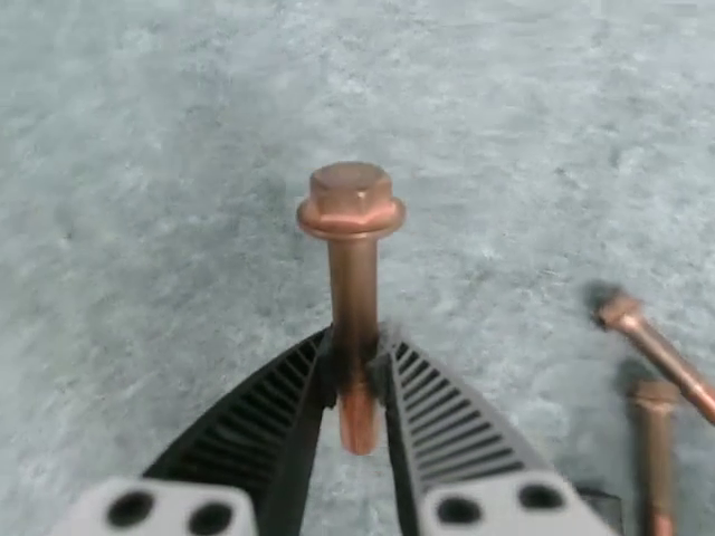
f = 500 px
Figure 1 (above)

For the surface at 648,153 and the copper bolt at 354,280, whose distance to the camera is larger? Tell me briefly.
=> The surface at 648,153.
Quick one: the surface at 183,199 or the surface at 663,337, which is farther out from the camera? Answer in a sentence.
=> The surface at 183,199 is the more distant one.
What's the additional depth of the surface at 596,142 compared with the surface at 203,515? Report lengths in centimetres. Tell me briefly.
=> 18.8cm farther.
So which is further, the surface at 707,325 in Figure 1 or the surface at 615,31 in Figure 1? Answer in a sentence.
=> It would be the surface at 615,31 in Figure 1.
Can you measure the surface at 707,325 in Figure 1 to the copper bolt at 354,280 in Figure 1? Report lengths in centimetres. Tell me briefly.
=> 18.8cm
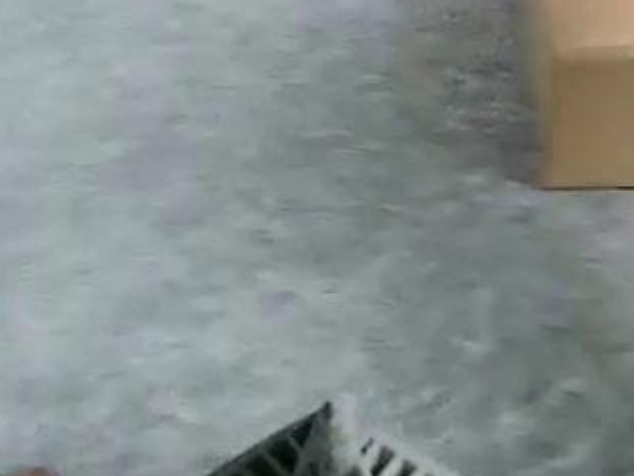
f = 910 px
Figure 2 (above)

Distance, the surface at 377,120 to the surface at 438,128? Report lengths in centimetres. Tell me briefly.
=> ~2.0cm
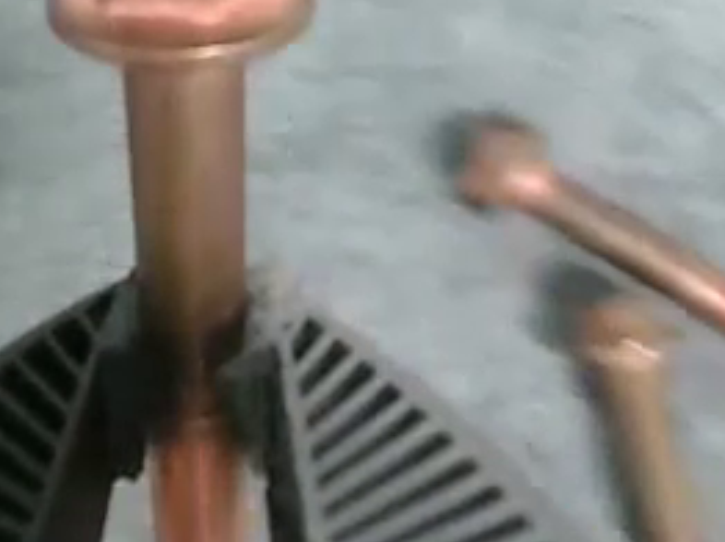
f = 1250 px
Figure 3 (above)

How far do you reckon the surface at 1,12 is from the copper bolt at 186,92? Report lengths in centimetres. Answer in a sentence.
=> That's roughly 17.2cm.
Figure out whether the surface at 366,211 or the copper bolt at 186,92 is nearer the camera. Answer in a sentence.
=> The copper bolt at 186,92 is closer to the camera.
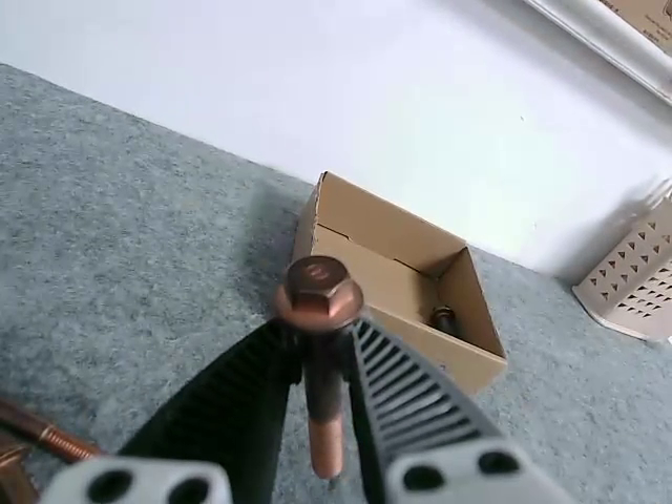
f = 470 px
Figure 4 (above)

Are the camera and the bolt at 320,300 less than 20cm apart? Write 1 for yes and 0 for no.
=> 1
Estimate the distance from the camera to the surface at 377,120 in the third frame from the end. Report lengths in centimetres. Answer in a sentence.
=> The surface at 377,120 in the third frame from the end sits about 29.8cm away.
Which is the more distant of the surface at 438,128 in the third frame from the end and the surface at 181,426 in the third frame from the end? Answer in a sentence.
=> The surface at 438,128 in the third frame from the end is the farther one.
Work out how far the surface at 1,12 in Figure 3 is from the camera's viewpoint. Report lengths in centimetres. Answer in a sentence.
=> It's roughly 26.3cm from the lens.
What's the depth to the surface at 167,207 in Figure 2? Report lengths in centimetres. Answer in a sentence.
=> Its depth is about 28.2cm.
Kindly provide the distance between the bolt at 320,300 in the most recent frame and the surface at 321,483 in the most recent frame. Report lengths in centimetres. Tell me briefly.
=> About 17.3cm.
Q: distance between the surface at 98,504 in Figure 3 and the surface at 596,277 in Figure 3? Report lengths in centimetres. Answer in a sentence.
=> They're about 14.5cm apart.
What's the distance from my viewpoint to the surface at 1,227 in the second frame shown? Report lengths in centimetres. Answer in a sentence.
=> The camera is 28.4cm from the surface at 1,227 in the second frame shown.
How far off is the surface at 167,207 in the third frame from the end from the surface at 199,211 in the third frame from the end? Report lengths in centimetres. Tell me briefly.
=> Roughly 1.0cm in a straight line.
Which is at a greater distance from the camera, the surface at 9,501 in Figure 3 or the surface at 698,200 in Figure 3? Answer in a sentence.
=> That's the surface at 698,200 in Figure 3.
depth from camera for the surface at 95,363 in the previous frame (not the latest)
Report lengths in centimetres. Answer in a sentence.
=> The depth is 12.0cm.
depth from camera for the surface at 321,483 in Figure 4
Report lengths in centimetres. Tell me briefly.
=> Somewhere near 24.4cm.
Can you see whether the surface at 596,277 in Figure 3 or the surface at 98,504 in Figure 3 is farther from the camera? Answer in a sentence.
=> The surface at 596,277 in Figure 3 is further.
